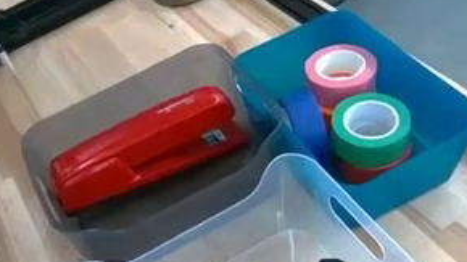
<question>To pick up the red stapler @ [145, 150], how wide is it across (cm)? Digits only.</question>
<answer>5.9</answer>
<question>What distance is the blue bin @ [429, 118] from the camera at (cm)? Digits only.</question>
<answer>42.1</answer>
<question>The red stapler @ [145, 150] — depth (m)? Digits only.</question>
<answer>0.446</answer>
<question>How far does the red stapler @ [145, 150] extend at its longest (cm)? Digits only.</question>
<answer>17.0</answer>
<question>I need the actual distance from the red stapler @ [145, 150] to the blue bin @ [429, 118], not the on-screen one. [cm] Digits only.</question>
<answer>23.4</answer>
